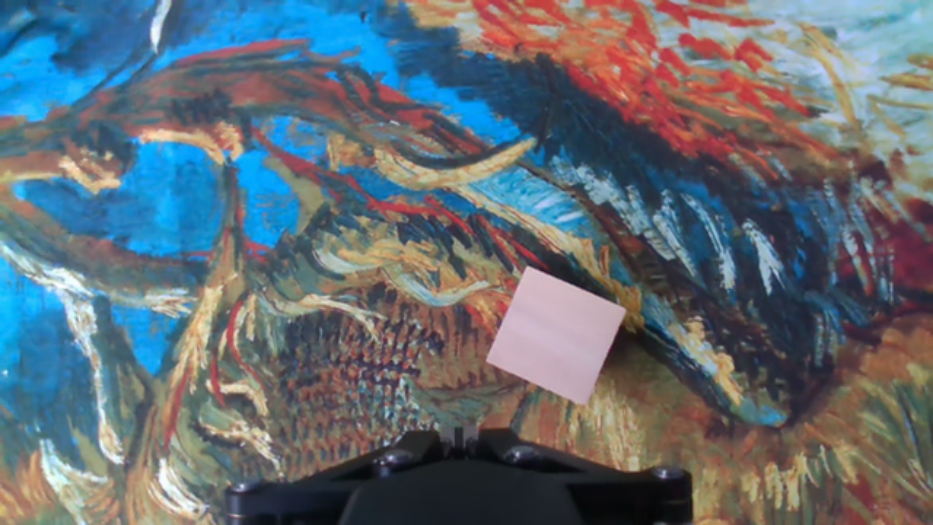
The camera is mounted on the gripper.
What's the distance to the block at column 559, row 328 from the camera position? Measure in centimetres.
35.9 centimetres
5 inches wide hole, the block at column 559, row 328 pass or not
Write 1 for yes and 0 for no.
1
